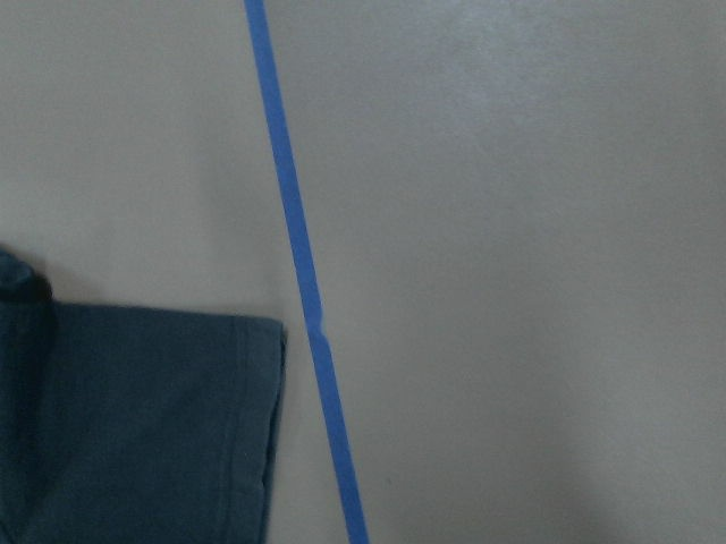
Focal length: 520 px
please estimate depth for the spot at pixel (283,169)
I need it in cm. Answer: 26.1
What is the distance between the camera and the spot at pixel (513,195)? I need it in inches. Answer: 9.3
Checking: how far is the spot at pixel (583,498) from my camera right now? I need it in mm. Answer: 230
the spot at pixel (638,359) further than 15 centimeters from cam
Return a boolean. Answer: true
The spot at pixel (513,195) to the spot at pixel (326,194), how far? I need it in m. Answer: 0.088
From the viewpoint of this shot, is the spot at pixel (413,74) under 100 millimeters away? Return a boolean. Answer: false
